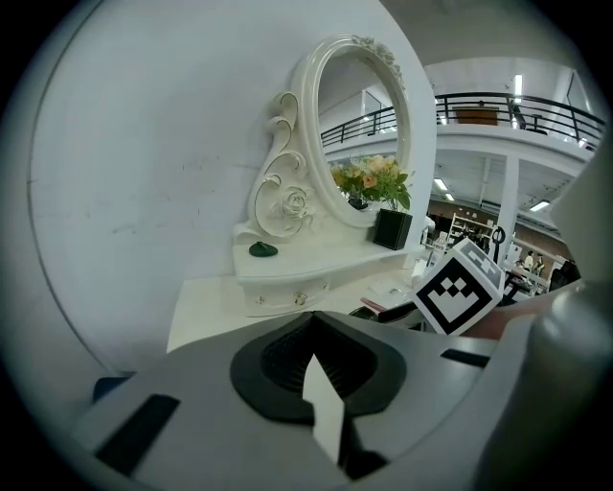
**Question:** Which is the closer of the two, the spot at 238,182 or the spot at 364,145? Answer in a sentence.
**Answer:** Of the spot at 238,182 and the spot at 364,145, the shallower in depth is the spot at 238,182.

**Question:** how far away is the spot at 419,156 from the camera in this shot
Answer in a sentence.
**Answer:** In this image, the depth of the spot at 419,156 is roughly 53.5 cm.

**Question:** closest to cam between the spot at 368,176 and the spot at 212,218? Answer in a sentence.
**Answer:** Checking the spot at 368,176 against the spot at 212,218, the one with less depth is the spot at 212,218.

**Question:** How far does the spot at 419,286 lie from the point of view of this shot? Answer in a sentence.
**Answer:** The distance between the lens and the spot at 419,286 is 12.1 cm.

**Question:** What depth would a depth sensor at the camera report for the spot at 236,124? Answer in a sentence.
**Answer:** The camera is separated from the spot at 236,124 by 23.2 cm.

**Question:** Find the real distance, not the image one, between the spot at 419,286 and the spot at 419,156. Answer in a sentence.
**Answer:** As the crow flies, the spot at 419,286 to the spot at 419,156 is 75.5 cm.

